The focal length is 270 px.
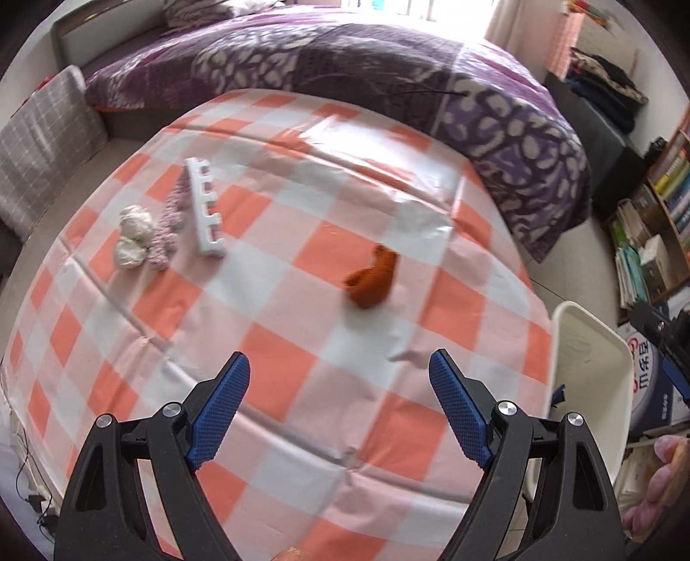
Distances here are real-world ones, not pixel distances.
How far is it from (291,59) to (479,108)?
32.8cm

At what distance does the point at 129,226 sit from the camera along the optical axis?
0.186 m

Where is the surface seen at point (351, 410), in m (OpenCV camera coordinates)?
(0.008, 0.087, 0.172)

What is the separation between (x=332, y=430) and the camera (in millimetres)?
165

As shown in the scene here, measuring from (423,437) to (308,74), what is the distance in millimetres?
519

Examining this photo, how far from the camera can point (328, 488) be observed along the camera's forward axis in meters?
0.145

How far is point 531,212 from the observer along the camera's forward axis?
0.334 meters

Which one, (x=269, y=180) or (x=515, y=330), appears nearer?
(x=515, y=330)

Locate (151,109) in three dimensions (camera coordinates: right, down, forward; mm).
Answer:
(-579, -541, 524)

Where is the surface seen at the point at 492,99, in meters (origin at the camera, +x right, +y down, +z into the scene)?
(0.234, -0.286, 0.281)

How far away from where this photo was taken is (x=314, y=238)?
232 millimetres

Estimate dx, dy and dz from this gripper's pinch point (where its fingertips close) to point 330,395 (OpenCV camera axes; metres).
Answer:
(-0.006, 0.042, 0.044)

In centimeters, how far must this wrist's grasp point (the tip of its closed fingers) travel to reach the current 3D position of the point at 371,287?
7.7

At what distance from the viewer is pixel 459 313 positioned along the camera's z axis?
20.7 centimetres

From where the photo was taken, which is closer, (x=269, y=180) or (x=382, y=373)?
(x=382, y=373)

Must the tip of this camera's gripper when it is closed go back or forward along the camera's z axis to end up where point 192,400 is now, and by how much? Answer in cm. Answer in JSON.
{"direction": "back", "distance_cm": 5.5}

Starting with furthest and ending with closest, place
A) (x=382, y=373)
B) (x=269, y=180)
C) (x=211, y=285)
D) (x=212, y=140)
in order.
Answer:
(x=212, y=140) > (x=269, y=180) > (x=211, y=285) > (x=382, y=373)

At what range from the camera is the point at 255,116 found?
1.027 feet

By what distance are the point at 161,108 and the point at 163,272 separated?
26.45 inches

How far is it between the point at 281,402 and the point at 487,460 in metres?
0.145

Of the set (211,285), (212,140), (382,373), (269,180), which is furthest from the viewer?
(212,140)

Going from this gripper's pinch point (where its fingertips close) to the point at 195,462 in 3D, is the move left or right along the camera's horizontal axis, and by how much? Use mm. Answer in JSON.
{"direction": "left", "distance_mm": 41}

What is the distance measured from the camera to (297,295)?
20.7 cm

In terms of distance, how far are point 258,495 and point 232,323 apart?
134 millimetres

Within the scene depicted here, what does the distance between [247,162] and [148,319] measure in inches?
7.75

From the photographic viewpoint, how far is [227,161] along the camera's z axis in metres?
0.269

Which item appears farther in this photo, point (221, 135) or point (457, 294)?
point (221, 135)
